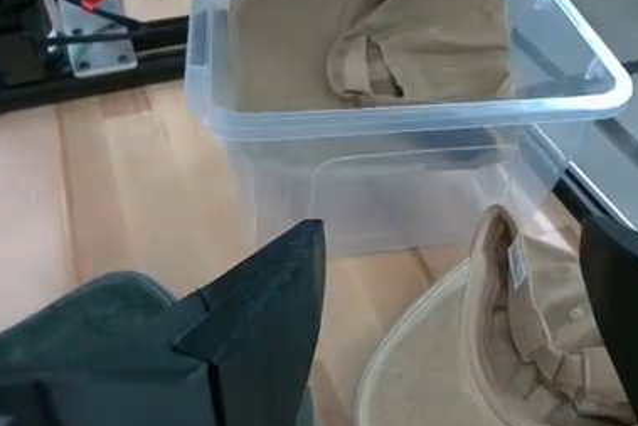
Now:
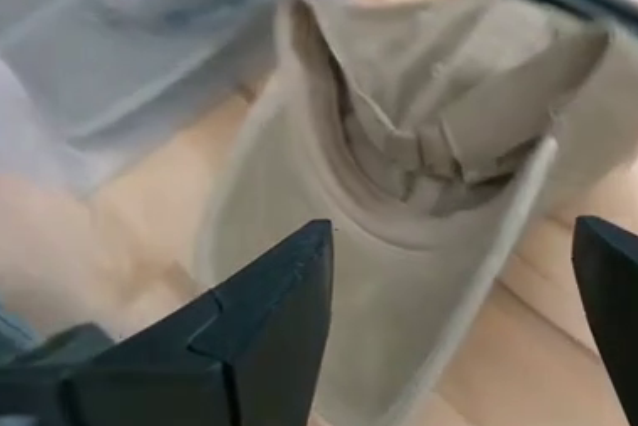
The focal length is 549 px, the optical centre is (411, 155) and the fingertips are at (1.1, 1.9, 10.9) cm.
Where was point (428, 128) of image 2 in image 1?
[572, 355]
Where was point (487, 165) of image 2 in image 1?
[607, 404]
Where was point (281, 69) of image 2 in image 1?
[473, 258]
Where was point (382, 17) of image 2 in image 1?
[541, 252]
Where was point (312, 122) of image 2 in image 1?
[478, 307]
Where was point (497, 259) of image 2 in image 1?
out of view
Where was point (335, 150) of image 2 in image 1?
[483, 335]
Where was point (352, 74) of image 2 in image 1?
[531, 289]
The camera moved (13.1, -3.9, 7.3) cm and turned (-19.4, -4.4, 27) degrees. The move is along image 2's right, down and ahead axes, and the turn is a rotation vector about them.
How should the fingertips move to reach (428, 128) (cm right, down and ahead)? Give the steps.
Match in image 1: (572, 355)
Lens distortion: small
With the camera's turn undone = (572, 355) rotated by (19.4, 4.4, -27) degrees = (641, 68)
Disparity in x = 641 - 428 = 213 px
Pixels from centre = 641 - 411 = 230 px
Depth = (focal length * move right - pixels from centre * move ahead) / disparity = (549 * 13.1 - 230 * 7.3) / 213 = (7191.9 - 1679) / 213 = 5512.9 / 213 = 25.9 cm
Right of the camera = (x - centre x) * depth / focal length = (428 - 411) * 25.9 / 549 = 0.8 cm
Down from the camera = (y - centre y) * depth / focal length = (128 - 155) * 25.9 / 549 = -1.3 cm
Offset = (right, down, depth) - fingertips = (0.8, -1.3, 25.9) - (1.1, 1.9, 10.9) = (-0.3, -3.2, 15.0) cm
Between the fingers? no
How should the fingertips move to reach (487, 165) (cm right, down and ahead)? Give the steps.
Match in image 1: (607, 404)
Lens distortion: small
With the camera's turn undone = (607, 404) rotated by (19.4, 4.4, -27) degrees = (689, 95)
Disparity in x = 689 - 487 = 202 px
Pixels from centre = 689 - 411 = 278 px
Depth = (focal length * move right - pixels from centre * move ahead) / disparity = (549 * 13.1 - 278 * 7.3) / 202 = (7191.9 - 2029.4) / 202 = 5162.5 / 202 = 25.6 cm
Right of the camera = (x - centre x) * depth / focal length = (487 - 411) * 25.6 / 549 = 3.5 cm
Down from the camera = (y - centre y) * depth / focal length = (165 - 155) * 25.6 / 549 = 0.5 cm
Offset = (right, down, depth) - fingertips = (3.5, 0.5, 25.6) - (1.1, 1.9, 10.9) = (2.4, -1.4, 14.7) cm
Between the fingers? no
